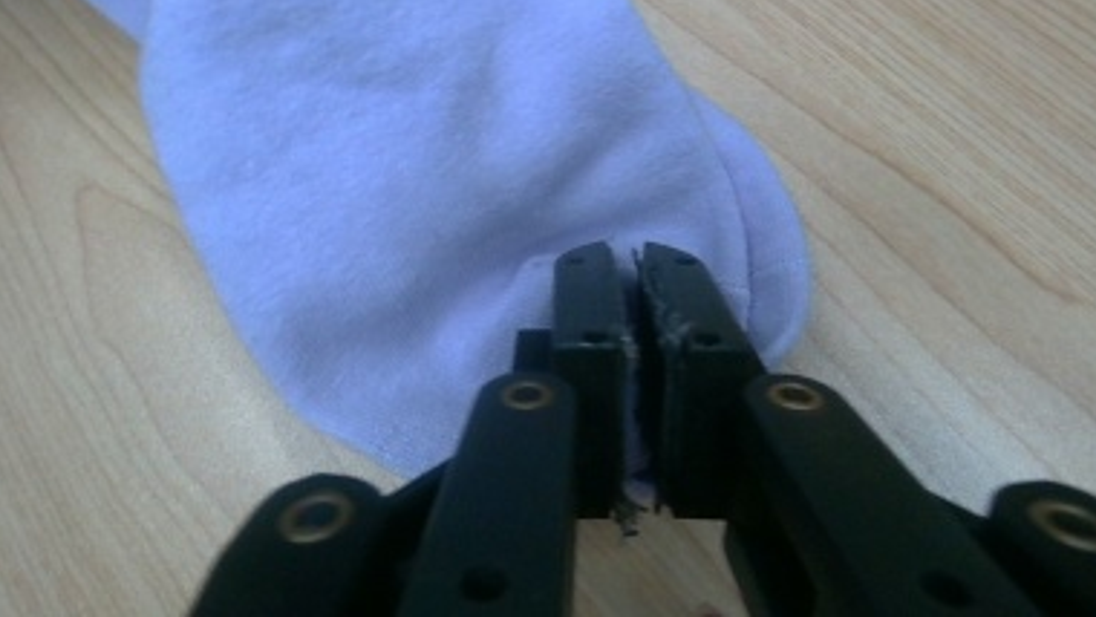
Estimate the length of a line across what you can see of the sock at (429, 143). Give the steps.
True size ≈ 8.5 cm
Endpoints: (201, 250), (650, 41)
Apparent size = √((650 − 201)² + (250 − 41)²) = 495 px
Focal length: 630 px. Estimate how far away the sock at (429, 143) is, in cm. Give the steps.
Distance = focal length × true size / apparent size = 630 × 8.5 / 495 = 10.8 cm
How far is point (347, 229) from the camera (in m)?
0.10
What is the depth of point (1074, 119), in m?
0.13
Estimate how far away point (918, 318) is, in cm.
11.5
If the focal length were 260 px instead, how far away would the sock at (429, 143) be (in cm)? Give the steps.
Distance = focal length × true size / apparent size = 260 × 8.5 / 495 = 4.5 cm
